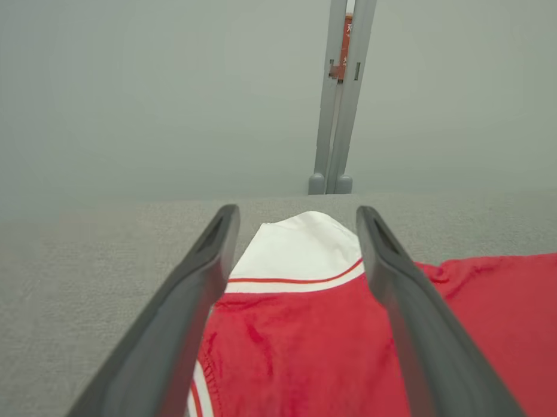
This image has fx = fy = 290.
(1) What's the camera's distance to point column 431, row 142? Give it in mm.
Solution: 686 mm
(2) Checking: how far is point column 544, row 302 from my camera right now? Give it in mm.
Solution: 261 mm
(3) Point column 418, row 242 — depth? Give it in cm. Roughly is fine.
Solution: 33 cm
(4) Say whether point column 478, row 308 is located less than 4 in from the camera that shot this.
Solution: no
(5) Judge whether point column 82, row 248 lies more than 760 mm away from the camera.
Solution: no
